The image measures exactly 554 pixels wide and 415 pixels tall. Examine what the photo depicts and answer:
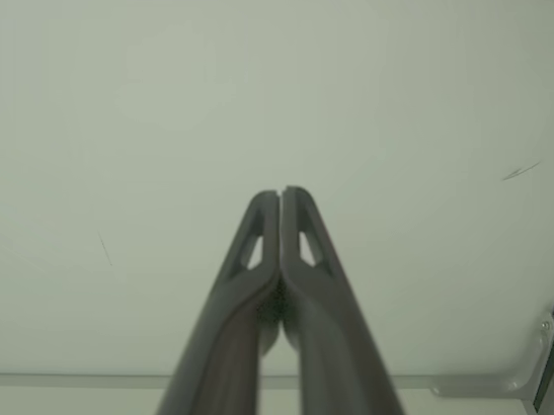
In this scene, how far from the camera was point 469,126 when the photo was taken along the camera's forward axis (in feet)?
2.375

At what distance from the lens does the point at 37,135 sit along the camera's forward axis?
742 millimetres

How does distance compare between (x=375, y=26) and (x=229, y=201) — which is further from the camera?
(x=229, y=201)

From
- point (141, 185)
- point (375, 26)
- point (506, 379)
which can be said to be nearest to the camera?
point (375, 26)

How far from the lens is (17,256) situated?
0.861m

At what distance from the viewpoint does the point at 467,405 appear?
1.024 m

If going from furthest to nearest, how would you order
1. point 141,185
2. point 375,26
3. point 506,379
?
point 506,379 > point 141,185 > point 375,26

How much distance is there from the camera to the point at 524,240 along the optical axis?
32.41 inches

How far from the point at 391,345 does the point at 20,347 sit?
0.726 m

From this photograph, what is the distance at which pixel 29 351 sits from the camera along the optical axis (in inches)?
38.79

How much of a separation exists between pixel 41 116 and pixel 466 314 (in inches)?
30.32

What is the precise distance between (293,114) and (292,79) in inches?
1.96

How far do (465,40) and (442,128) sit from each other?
4.66 inches

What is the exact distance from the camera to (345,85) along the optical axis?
69.7 cm

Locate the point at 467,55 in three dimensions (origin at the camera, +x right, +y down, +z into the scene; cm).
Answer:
(24.5, -19.7, 67.4)

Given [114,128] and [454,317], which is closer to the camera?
[114,128]

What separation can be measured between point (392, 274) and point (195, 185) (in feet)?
1.186

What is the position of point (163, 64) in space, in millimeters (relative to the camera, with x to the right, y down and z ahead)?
(-153, -193, 685)

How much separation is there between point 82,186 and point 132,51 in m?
0.237

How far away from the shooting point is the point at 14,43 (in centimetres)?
67.0

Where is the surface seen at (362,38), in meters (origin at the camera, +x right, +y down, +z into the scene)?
(0.108, -0.216, 0.665)

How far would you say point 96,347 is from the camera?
975mm
